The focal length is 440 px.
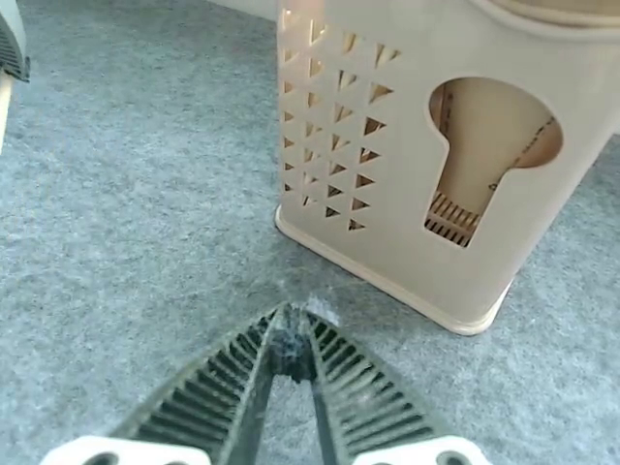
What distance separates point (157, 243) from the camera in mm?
258

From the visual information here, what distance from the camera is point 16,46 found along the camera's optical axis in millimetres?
183

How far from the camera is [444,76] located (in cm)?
15.7

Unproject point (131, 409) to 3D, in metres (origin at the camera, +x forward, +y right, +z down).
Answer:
(0.193, -0.084, 0.077)

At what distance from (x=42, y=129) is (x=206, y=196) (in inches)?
5.65

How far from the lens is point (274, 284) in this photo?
24.6 centimetres

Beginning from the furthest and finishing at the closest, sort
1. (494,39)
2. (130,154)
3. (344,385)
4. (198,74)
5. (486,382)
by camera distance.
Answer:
(198,74)
(130,154)
(486,382)
(494,39)
(344,385)

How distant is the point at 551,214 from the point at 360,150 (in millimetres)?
84

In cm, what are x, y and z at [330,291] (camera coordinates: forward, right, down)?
(24.6, 0.5, 3.3)

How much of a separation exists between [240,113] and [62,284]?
194 mm

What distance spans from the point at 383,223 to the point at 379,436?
14.9cm

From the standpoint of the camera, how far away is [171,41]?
0.443 meters

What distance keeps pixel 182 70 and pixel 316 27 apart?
26.9 cm

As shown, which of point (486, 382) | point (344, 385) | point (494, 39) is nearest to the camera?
point (344, 385)

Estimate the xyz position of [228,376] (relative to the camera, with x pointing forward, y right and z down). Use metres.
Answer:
(0.097, -0.021, 0.032)

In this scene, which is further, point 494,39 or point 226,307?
point 226,307

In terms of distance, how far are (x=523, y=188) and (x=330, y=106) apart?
88mm

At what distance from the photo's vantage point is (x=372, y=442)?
8.0 centimetres

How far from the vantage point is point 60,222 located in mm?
263

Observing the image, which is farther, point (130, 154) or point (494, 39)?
point (130, 154)

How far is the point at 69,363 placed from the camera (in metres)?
0.204

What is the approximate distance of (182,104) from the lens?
1.195ft

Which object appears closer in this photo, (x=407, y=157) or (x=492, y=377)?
(x=407, y=157)
